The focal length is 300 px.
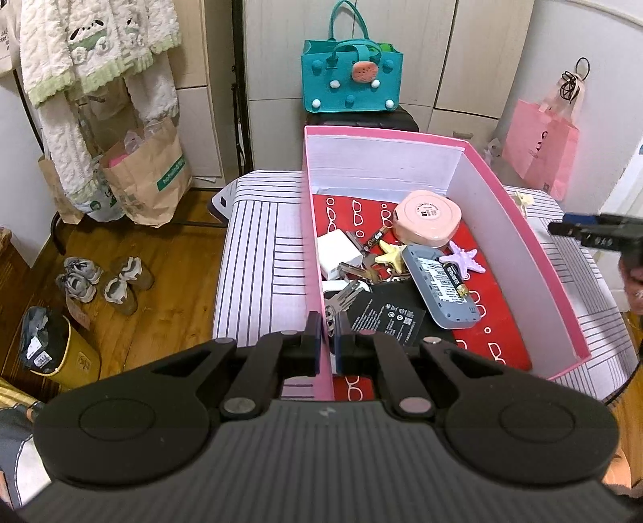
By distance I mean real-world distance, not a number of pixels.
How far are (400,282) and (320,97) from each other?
71.5cm

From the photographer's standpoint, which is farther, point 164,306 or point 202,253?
point 202,253

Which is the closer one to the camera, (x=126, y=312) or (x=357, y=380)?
(x=357, y=380)

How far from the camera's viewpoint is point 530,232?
0.23 meters

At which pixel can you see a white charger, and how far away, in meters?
(340,256), 0.292 meters

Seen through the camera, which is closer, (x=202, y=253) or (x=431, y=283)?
(x=431, y=283)

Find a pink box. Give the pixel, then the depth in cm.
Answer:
(523,225), 24.4 cm

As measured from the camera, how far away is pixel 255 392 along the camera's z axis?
6.3 centimetres

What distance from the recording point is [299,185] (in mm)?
397

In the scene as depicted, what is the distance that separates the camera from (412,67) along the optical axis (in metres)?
0.91

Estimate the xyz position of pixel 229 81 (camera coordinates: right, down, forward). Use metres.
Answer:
(-0.409, -0.716, 1.094)

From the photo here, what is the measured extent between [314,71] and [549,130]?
78.1 centimetres

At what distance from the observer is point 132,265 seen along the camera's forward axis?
1.01 meters

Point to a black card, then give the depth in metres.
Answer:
[386,316], 0.246 metres

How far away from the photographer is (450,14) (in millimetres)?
733

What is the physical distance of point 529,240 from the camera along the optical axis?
0.771ft

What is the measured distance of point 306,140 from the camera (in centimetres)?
30.2

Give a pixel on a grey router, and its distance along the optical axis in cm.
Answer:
(440,282), 27.3 cm

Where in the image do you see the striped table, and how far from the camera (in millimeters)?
(257, 258), 320 millimeters

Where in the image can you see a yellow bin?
[76,358]

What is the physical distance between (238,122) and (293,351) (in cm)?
115.9

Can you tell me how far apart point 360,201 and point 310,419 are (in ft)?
1.06

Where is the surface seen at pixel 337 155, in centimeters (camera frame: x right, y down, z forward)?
(1.4, -10.8, 33.3)
